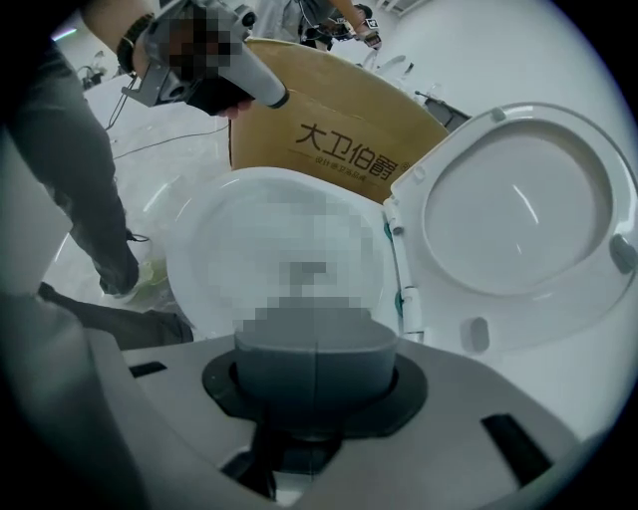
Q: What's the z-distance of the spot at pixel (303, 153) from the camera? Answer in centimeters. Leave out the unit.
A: 43.8
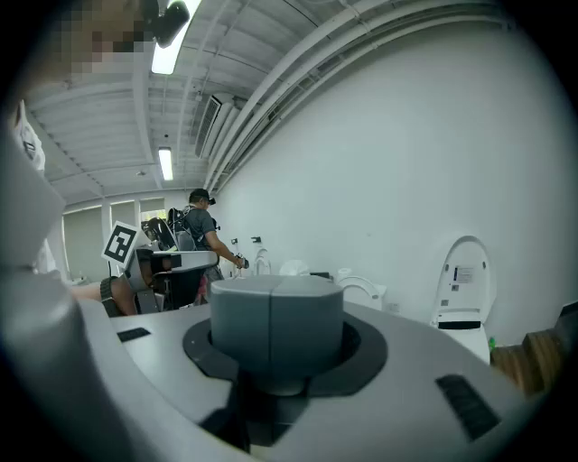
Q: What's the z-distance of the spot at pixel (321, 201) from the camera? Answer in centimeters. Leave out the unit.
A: 128.1
